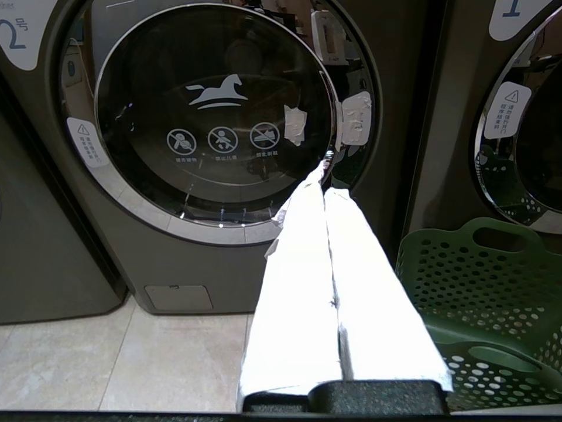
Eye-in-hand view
**Question:** Which is further off, the pale tiled floor @ <88, 351> or the spot at <424, 198>? Answer in a sentence.
**Answer:** When the pale tiled floor @ <88, 351> and the spot at <424, 198> are compared by camera distance, the farther is the pale tiled floor @ <88, 351>.

**Question:** Could you work out the distance between the pale tiled floor @ <88, 351> and the spot at <555, 377>? Answer in a sentence.
**Answer:** distance from the pale tiled floor @ <88, 351> to the spot at <555, 377> is roughly 105.8 cm

**Question:** Is distance camera to the spot at <146, 170> smaller than 200 cm?
**Answer:** Yes

**Question:** what is distance of the spot at <17, 139> to the camera
Answer in a sentence.
**Answer:** In this image, the depth of the spot at <17, 139> is roughly 70.7 cm.

**Question:** Estimate depth: the spot at <279, 116>. Answer in a sentence.
**Answer:** The spot at <279, 116> sits 67.3 cm from the camera.

**Question:** What's the distance between the spot at <17, 139> and the spot at <251, 19>? Answer in a sentence.
**Answer:** A straight line from the spot at <17, 139> to the spot at <251, 19> would be 48.7 cm long.

**Question:** camera to the spot at <251, 19> distance pls
Answer in a sentence.
**Answer:** Along the camera's viewing axis, the spot at <251, 19> is 55.8 cm out.

